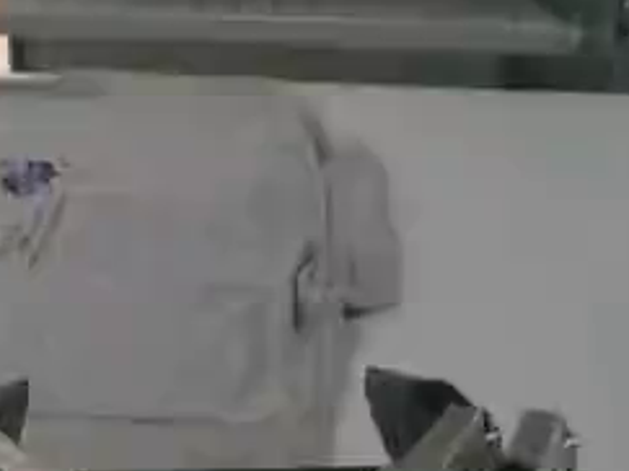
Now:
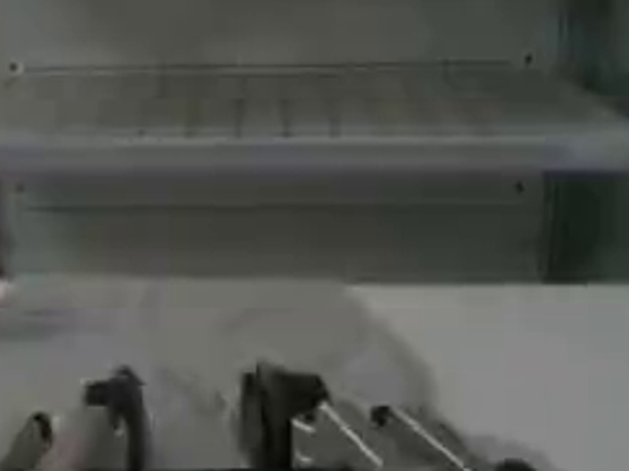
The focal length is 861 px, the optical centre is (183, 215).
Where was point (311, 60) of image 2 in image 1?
out of view
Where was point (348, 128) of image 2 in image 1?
[323, 11]
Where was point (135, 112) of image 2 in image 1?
out of view
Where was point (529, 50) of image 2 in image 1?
out of view
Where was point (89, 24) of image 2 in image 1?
out of view
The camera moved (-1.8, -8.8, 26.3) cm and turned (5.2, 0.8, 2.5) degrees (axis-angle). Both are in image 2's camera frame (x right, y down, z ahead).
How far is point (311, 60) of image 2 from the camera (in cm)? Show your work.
Same point in image 1: out of view, so can't triangulate
Estimated depth ≈ 132.3 cm
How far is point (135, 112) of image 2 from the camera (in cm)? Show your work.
Same point in image 1: out of view, so can't triangulate
Estimated depth ≈ 113.7 cm
